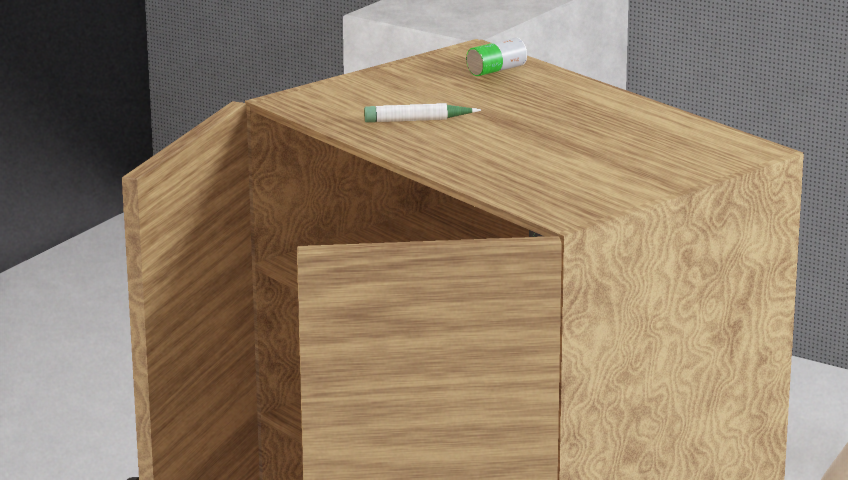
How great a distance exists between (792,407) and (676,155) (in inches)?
121.82

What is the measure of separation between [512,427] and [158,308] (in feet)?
1.087

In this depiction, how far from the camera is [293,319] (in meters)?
2.219

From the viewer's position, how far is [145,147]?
19.810ft

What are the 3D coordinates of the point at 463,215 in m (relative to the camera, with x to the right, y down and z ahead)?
(0.037, -0.023, 2.271)

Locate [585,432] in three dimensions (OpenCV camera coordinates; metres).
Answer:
(0.127, 0.152, 1.911)

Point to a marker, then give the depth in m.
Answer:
[414, 112], 2.058 m

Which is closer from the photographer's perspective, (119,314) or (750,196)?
(750,196)

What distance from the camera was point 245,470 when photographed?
87.45 inches

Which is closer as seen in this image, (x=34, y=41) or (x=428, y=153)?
(x=428, y=153)

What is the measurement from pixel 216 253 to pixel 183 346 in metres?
0.090

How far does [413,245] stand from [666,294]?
23.3 cm

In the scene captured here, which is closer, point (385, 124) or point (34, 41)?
point (385, 124)

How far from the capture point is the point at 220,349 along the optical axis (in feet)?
7.002

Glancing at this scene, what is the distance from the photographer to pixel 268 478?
2.257 meters

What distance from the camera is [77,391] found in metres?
5.089

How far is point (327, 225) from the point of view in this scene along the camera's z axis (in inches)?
87.08

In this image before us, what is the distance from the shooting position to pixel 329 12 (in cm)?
561.7
